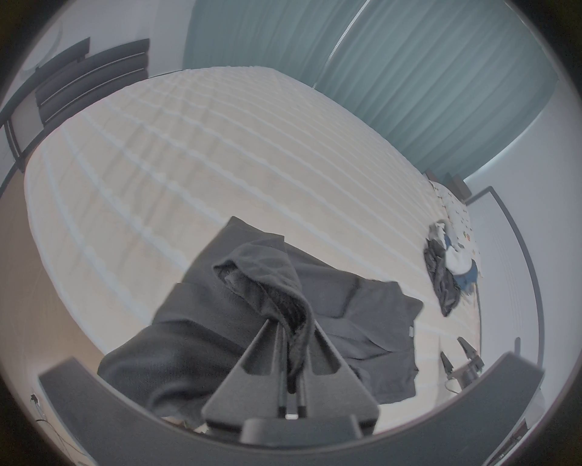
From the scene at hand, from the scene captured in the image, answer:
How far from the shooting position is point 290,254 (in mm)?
217

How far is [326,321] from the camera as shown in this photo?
18.8cm

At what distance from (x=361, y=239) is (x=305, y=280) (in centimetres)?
17.9

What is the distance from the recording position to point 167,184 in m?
0.195

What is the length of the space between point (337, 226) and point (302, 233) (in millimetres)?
82

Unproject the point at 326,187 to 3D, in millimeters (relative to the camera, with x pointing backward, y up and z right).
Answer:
(-340, 102, 81)

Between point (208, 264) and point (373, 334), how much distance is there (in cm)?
26.0

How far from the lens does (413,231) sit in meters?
0.446

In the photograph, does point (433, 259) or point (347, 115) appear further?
point (347, 115)

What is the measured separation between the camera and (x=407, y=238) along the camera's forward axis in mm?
404

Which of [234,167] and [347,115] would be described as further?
[347,115]

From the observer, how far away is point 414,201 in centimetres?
57.8

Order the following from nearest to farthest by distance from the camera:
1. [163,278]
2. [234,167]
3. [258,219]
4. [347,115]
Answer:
[163,278], [258,219], [234,167], [347,115]

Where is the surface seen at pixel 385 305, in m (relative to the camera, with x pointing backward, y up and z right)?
(-0.235, -0.128, 0.167)

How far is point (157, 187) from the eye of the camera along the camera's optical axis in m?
0.187

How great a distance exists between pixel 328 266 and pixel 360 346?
0.134 m

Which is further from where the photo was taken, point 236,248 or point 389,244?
point 389,244

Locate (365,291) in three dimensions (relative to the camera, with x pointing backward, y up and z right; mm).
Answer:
(-231, -95, 122)

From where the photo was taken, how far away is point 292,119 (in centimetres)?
44.2

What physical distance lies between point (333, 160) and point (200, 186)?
1.163 ft

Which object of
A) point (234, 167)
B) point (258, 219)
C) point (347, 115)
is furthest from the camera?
point (347, 115)

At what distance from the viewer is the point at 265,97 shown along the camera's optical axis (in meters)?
0.462

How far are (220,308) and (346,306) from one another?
0.176 meters
